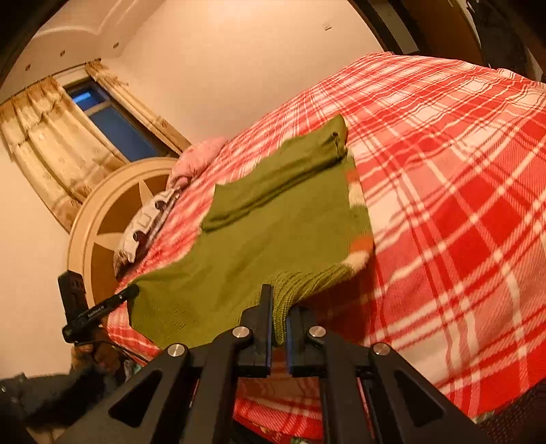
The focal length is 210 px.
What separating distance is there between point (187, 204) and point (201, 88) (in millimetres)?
1671

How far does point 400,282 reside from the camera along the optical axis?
0.511 feet

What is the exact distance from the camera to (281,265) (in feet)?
0.89

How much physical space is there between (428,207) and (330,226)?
12.2 centimetres

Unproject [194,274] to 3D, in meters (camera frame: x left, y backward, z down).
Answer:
(0.165, -0.398, 0.080)

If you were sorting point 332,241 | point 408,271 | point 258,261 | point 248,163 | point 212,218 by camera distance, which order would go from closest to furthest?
point 408,271 < point 332,241 < point 258,261 < point 212,218 < point 248,163

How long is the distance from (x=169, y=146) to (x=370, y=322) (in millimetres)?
2150

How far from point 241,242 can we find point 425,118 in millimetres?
404

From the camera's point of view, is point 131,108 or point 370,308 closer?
point 370,308

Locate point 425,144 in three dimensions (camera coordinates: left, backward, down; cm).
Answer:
(-20.6, -21.4, -12.3)

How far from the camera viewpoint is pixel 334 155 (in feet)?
1.08

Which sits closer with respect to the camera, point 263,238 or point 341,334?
point 341,334

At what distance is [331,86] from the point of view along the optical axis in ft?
2.69

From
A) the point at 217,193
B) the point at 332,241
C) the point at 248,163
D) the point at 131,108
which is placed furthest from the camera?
the point at 131,108

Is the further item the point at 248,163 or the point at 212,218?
the point at 248,163

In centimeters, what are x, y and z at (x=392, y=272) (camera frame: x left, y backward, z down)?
(-10.6, -16.7, 3.4)

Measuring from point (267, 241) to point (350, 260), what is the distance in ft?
0.51

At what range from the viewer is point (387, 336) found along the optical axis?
0.14 m

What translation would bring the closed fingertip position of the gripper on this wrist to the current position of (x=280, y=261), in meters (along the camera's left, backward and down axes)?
(-0.005, -0.148, -0.001)

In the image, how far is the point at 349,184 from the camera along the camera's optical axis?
274mm

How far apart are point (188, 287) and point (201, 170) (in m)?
1.14

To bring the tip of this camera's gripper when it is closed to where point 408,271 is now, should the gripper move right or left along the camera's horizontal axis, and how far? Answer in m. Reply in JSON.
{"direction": "right", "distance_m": 0.114}

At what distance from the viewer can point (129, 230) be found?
94.2 centimetres

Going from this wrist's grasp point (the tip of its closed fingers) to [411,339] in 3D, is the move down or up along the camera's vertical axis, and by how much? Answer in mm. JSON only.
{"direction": "down", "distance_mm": 45}

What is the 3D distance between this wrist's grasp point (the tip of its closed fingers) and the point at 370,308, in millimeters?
95

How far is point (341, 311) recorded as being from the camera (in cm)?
18.4

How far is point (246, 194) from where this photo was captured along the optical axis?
0.48 meters
